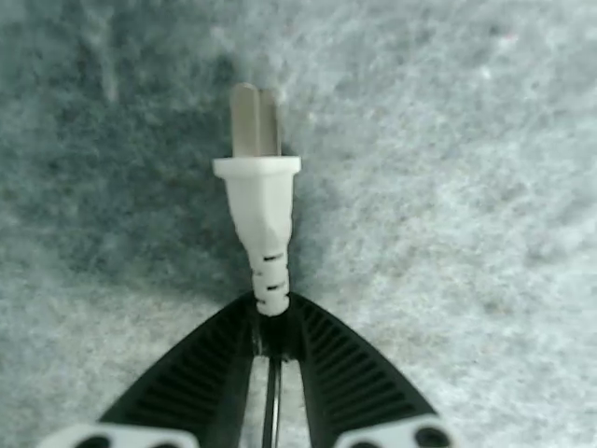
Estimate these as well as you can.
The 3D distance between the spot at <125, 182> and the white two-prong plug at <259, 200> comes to 41 millimeters.
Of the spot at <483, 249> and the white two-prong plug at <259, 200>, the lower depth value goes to the white two-prong plug at <259, 200>.
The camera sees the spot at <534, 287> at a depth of 116 millimeters.
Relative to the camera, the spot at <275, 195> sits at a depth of 92 millimeters.
